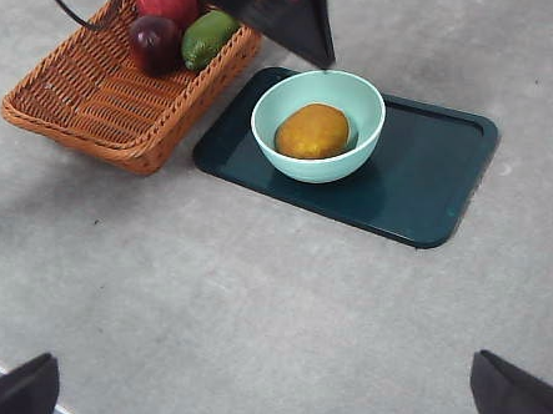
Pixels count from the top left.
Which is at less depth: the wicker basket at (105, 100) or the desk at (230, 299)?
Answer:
the desk
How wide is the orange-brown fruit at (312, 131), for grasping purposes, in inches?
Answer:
2.7 inches
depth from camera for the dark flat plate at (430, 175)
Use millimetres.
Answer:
516 millimetres
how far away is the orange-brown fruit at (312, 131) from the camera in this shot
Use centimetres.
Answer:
51.1 centimetres
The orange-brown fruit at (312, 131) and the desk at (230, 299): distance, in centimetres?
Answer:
17.0 centimetres
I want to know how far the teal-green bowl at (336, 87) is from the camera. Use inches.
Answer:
21.4 inches
